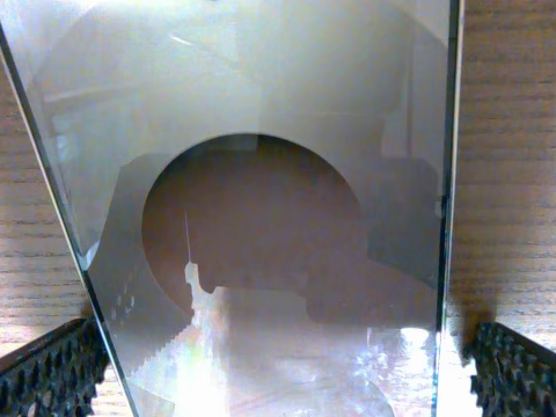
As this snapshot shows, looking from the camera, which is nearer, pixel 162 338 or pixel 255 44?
pixel 255 44

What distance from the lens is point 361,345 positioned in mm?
85

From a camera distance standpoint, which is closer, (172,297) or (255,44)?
(255,44)

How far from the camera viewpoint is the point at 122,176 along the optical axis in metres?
0.073

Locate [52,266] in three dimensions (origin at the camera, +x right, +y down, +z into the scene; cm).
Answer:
(-5.4, 1.4, 9.2)

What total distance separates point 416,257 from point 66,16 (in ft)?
0.256

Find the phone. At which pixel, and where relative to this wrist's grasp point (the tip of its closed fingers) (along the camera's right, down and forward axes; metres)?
(269, 174), offset (-0.005, -0.040, -0.023)

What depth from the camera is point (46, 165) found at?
2.90 inches

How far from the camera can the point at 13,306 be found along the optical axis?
0.097 m

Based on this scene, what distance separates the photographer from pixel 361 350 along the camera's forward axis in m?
0.086

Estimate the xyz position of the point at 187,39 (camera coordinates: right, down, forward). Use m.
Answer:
(-0.015, -0.028, 0.063)

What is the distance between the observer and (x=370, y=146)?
6.9 centimetres

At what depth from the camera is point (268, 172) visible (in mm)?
72

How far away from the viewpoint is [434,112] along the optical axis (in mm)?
67

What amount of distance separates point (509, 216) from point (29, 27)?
0.099 m

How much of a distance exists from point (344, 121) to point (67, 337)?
7.6cm

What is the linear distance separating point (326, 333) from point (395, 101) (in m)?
0.052
